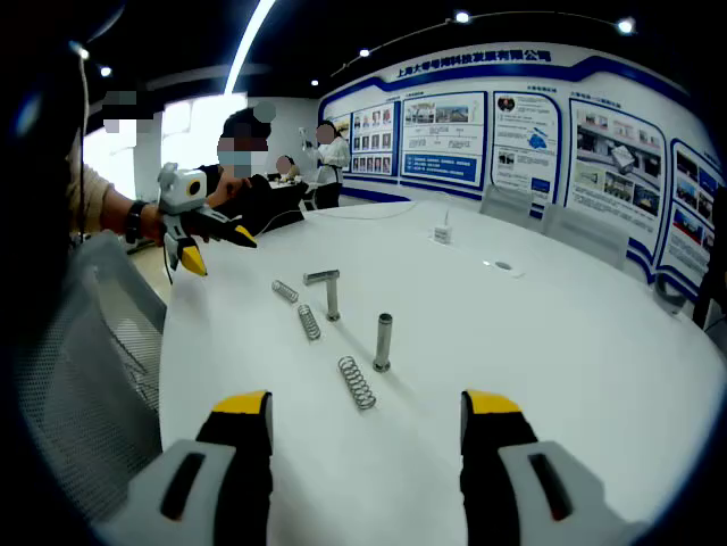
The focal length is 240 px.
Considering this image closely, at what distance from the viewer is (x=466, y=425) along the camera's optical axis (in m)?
0.079

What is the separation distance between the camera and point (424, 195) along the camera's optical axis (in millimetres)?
2652

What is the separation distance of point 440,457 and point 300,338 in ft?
0.596

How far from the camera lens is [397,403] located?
0.178 metres

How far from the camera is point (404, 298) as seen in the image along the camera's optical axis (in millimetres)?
326

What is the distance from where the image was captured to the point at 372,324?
273 mm

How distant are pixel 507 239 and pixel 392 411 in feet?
2.236

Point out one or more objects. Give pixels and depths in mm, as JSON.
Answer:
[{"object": "wall panels", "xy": [534, 130], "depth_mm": 1358}]

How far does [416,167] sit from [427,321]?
9.085 ft

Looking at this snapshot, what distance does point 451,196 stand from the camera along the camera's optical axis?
2349 millimetres

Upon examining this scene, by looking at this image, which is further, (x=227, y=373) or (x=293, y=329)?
(x=293, y=329)

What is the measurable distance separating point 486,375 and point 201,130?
4943mm

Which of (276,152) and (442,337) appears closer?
(442,337)

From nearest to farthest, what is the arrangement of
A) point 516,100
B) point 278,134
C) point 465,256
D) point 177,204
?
1. point 177,204
2. point 465,256
3. point 516,100
4. point 278,134

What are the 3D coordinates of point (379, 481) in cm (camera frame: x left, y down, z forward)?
(-0.8, 13.2, 11.7)

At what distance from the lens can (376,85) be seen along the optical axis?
2617mm

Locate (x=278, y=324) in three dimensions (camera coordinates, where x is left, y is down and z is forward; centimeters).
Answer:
(10.4, 5.1, 26.5)

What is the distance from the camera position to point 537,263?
0.484 meters
